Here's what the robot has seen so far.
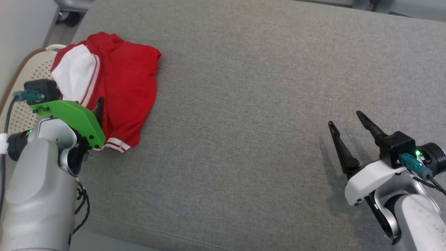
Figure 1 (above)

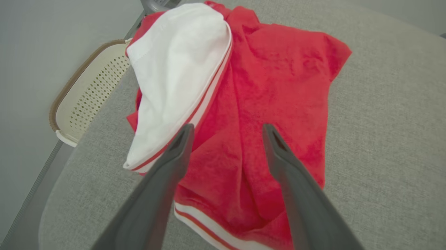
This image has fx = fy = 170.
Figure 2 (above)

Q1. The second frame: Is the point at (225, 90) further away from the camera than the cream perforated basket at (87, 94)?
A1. No

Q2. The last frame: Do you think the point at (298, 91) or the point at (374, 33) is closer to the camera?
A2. The point at (298, 91)

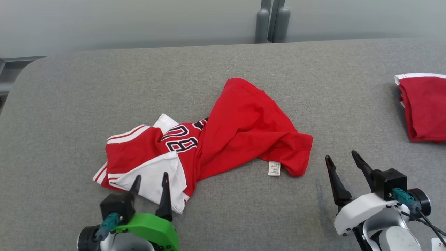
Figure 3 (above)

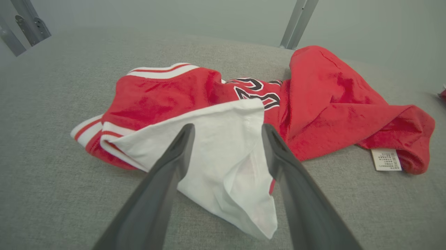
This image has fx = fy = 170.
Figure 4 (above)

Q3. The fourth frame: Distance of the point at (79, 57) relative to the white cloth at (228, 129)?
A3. ~29.4 cm

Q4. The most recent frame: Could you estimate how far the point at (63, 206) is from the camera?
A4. ~14.4 cm

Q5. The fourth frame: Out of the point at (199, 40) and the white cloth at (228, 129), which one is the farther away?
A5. The point at (199, 40)

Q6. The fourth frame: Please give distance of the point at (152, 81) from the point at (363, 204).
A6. ~25.7 cm

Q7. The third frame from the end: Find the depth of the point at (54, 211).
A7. ~15.7 cm

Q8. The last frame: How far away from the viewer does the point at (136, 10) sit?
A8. ~61.1 cm

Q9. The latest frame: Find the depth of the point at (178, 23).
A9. ~65.0 cm

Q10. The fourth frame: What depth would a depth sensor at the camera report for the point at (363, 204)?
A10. ~17.9 cm

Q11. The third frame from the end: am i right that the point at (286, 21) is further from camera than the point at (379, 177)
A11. Yes

